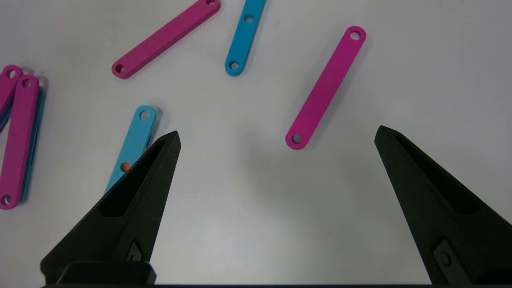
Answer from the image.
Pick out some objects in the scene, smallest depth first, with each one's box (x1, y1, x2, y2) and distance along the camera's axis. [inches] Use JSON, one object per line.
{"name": "magenta plastic strip", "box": [286, 26, 366, 150], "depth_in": 9.0}
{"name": "blue plastic strip", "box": [104, 105, 156, 194], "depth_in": 9.3}
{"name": "magenta plastic strip", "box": [0, 75, 39, 210], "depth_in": 9.4}
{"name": "blue plastic strip", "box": [225, 0, 266, 76], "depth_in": 10.0}
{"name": "magenta plastic strip", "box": [112, 0, 220, 79], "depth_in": 10.0}
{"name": "blue plastic strip", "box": [0, 101, 14, 132], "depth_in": 10.1}
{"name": "magenta plastic strip", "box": [0, 65, 23, 121], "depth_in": 10.2}
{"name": "blue plastic strip", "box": [20, 88, 46, 203], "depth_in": 10.2}

